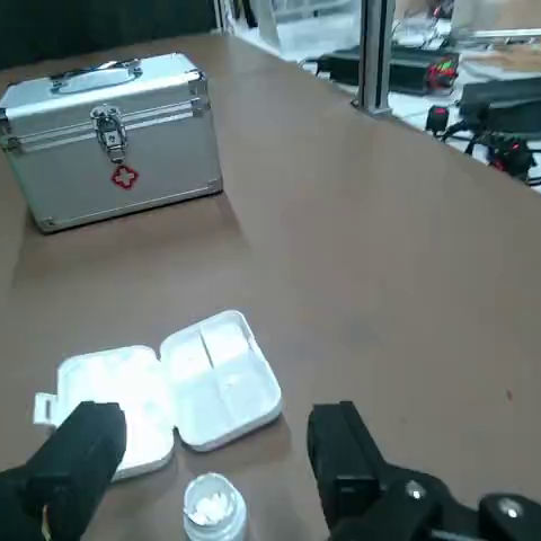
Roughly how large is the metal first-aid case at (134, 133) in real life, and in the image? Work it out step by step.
Physical span ≈ 24.0 cm
Endpoints: (10, 163), (211, 115)
Span in the image = √((211 - 10)² + (163 - 115)²) = 207 px
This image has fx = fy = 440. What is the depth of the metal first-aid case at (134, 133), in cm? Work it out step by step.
Depth = focal length × physical span / span in the image = 440 × 24.0 / 207 = 51.0 cm
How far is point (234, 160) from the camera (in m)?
0.69
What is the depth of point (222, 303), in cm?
42.0
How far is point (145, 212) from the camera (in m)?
0.58
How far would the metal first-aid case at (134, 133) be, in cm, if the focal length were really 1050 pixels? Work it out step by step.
Depth = focal length × physical span / span in the image = 1050 × 24.0 / 207 = 121.7 cm
